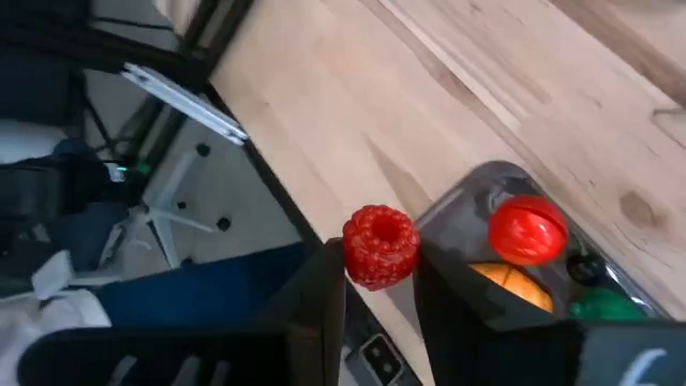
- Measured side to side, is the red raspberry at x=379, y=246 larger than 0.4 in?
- Yes.
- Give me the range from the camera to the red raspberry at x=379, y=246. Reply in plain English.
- Relative to the camera, the red raspberry at x=379, y=246 sits at a depth of 9.5 cm.
